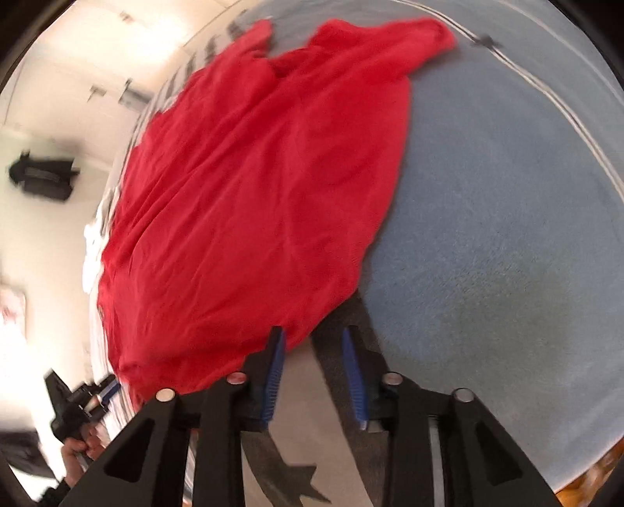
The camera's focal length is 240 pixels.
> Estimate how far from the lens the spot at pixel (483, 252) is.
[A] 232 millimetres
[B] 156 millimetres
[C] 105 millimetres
C
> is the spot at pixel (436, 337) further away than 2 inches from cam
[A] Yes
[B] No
A
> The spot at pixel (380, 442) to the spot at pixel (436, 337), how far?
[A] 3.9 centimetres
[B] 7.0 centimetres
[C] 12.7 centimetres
B
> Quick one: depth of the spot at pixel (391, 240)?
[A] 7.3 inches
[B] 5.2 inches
B
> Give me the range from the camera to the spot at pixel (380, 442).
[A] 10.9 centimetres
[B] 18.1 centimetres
A
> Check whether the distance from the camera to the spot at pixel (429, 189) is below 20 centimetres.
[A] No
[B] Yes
B
